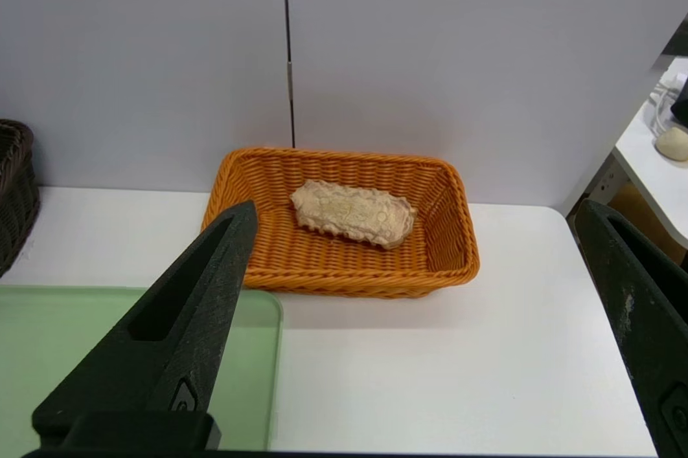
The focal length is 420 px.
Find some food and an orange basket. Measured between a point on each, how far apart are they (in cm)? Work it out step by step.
Food: pixel (362, 214), depth ≈ 51.7 cm
Orange basket: pixel (249, 177), depth ≈ 53.7 cm
Gap across the image ≈ 15.3 cm
Depth gap = 53.7 - 51.7 = 2.0 cm
Distance = √(gap across the image² + depth gap²) = √(15.3² + 2.0²) = 15.4 cm
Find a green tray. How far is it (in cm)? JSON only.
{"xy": [34, 327], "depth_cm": 43.9}
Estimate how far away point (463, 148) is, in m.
0.552
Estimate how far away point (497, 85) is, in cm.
48.4
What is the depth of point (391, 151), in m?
0.551
